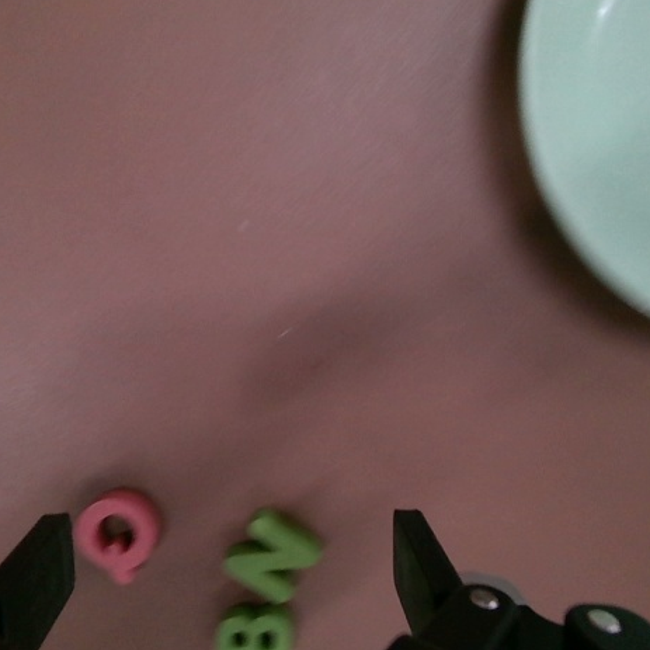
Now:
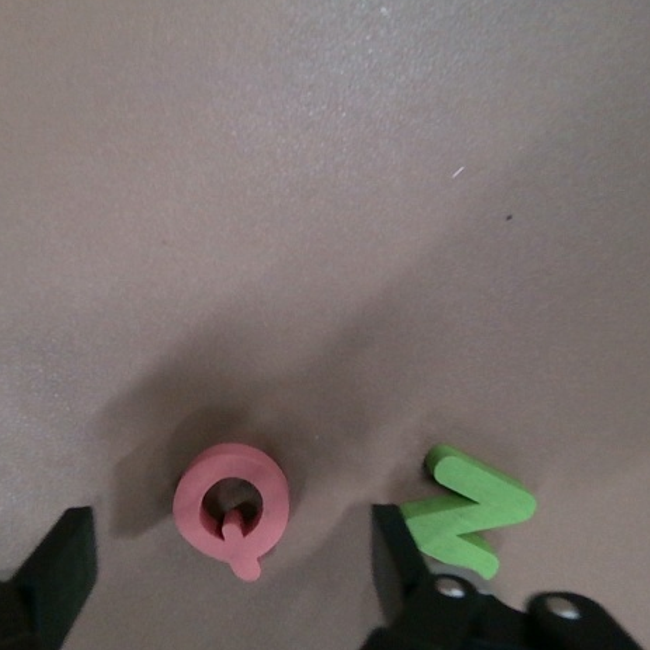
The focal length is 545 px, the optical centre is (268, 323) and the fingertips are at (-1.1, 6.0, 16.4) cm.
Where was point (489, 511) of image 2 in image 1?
[285, 557]
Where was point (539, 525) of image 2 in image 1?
[325, 569]
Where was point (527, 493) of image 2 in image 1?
[316, 546]
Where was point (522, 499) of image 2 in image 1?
[311, 550]
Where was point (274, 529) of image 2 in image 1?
[143, 552]
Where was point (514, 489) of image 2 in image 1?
[306, 543]
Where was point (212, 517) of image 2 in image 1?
[102, 538]
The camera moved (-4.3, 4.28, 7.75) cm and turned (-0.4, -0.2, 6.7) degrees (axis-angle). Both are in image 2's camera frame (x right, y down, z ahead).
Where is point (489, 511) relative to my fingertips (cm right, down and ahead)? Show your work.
Same point in image 1: (285, 557)
Lens distortion: small
With the camera's turn undone = (285, 557) rotated by (0.4, 0.2, -6.7) degrees = (314, 549)
Disparity in x = 314 - 489 = -175 px
Pixels from centre = 314 - 268 = 46 px
Depth = (focal length · move right - pixels from centre · move ahead) / disparity = (545 · (-4.3) - 46 · 7.75) / (-175) = (-2343.5 - 356.5) / (-175) = -2700 / (-175) = 15.4 cm
Right of the camera = (x - centre x) · depth / focal length = (489 - 268) · 15.4 / 545 = 6.2 cm
Down from the camera = (y - centre y) · depth / focal length = (511 - 323) · 15.4 / 545 = 5.3 cm
Offset = (right, down, depth) - fingertips = (6.2, 5.3, 15.4) - (-1.1, 6.0, 16.4) = (7.3, -0.7, -1.0) cm
Would the fingertips close on that exact spot? no
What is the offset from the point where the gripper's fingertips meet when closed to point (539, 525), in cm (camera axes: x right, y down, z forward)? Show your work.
Same point in image 1: (325, 569)
Lens distortion: small
With the camera's turn undone = (325, 569) rotated by (0.4, 0.2, -6.7) degrees = (355, 556)
Disparity in x = 355 - 539 = -184 px
Pixels from centre = 355 - 268 = 87 px
Depth = (focal length · move right - pixels from centre · move ahead) / disparity = (545 · (-4.3) - 87 · 7.75) / (-184) = (-2343.5 - 674.25) / (-184) = -3017.75 / (-184) = 16.4 cm
Right of the camera = (x - centre x) · depth / focal length = (539 - 268) · 16.4 / 545 = 8.2 cm
Down from the camera = (y - centre y) · depth / focal length = (525 - 323) · 16.4 / 545 = 6.1 cm
Offset = (right, down, depth) - fingertips = (8.2, 6.1, 16.4) - (-1.1, 6.0, 16.4) = (9.3, 0.1, 0.0) cm
Would the fingertips close on that exact spot? no
